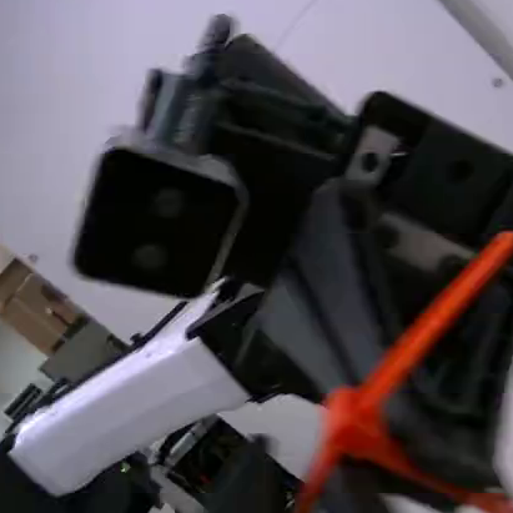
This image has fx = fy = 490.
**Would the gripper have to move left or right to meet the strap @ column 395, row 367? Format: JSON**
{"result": "right"}

